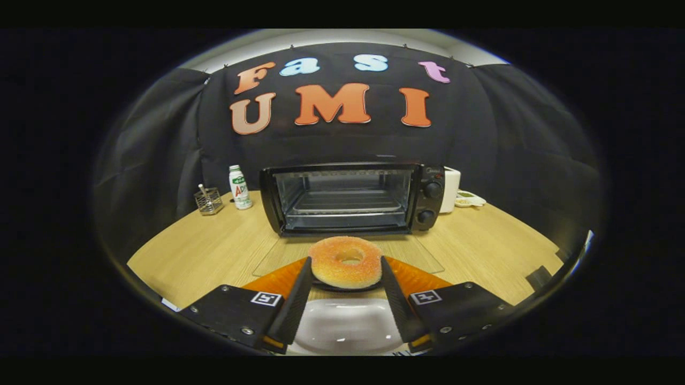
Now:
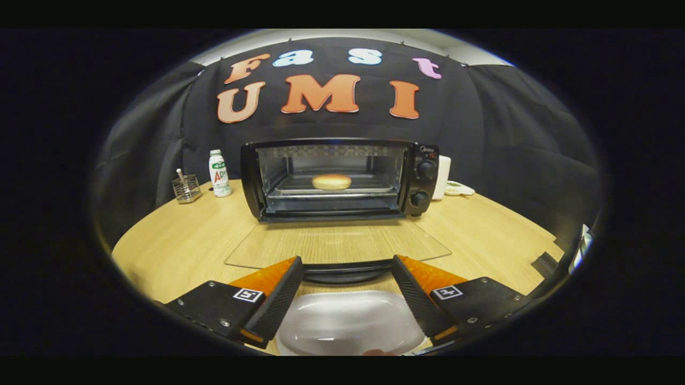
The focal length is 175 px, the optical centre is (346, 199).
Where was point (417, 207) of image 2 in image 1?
[423, 223]
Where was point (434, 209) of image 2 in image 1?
[442, 223]
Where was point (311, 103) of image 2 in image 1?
[323, 114]
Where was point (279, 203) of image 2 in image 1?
[297, 220]
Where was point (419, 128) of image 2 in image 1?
[431, 136]
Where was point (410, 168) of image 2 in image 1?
[416, 188]
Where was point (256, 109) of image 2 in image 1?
[269, 121]
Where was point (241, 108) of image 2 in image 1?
[255, 119]
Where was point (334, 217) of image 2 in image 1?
[347, 233]
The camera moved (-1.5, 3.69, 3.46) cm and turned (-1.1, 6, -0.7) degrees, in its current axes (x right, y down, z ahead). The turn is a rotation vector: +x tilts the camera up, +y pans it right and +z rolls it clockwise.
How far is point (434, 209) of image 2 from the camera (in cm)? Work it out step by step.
Match in image 1: (442, 223)
Lens distortion: too large to triangulate
Depth ≈ 42.4 cm
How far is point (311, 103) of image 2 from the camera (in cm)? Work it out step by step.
Match in image 1: (323, 114)
Lens distortion: too large to triangulate
Depth ≈ 76.1 cm
